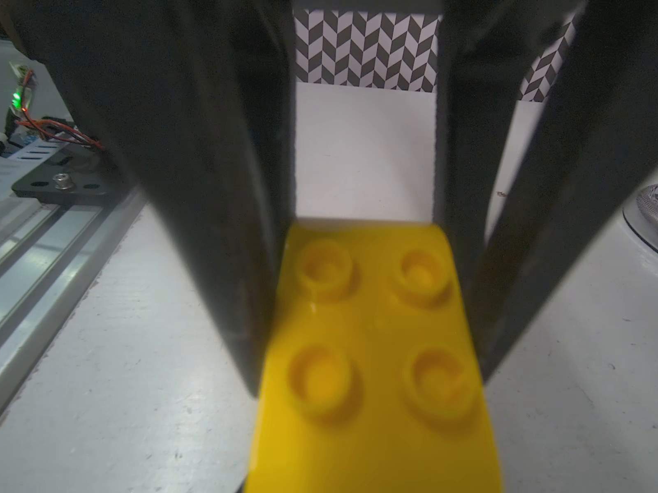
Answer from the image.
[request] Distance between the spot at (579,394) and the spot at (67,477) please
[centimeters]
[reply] about 22.8 cm
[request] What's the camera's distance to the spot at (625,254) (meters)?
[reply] about 0.238 m
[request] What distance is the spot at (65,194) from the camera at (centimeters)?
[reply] about 18.8 cm
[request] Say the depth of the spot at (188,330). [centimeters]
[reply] about 14.0 cm
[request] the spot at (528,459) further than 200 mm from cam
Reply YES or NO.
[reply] NO
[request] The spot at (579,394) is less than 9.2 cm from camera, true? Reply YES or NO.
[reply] NO
